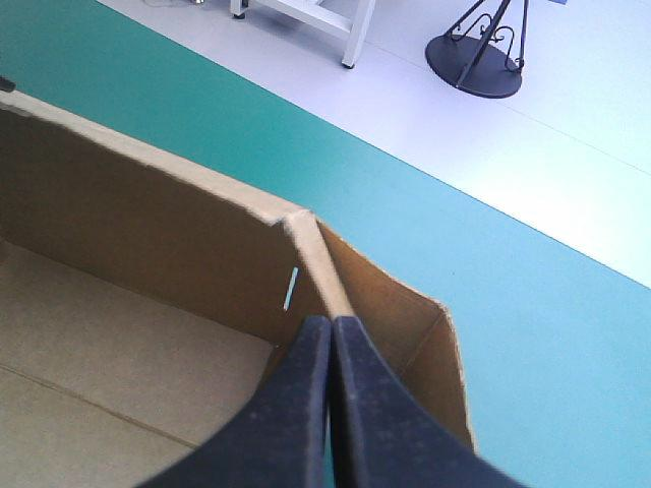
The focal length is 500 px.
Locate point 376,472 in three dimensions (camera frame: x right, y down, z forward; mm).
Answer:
(6, 31, 62)

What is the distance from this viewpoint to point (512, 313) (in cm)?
58.9

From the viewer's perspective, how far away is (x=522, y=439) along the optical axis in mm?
494

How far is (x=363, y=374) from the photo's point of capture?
9.0 centimetres

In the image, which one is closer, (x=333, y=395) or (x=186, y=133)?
(x=333, y=395)

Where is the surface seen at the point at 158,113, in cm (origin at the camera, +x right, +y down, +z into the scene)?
(-22.0, -14.2, 66.9)

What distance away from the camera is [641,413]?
1.783 ft

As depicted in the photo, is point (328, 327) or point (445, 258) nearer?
point (328, 327)

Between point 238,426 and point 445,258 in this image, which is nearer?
point 238,426

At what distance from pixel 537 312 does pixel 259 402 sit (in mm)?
586

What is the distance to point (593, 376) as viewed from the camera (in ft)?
1.837

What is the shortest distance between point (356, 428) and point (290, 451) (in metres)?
0.012

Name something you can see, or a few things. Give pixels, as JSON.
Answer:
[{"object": "wall", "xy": [154, 234]}]

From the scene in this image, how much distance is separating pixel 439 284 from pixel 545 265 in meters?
0.160

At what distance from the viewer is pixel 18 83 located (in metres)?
0.645

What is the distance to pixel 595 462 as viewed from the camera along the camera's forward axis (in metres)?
0.496

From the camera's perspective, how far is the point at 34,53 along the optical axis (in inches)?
27.15

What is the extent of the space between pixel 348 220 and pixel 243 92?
0.265 metres
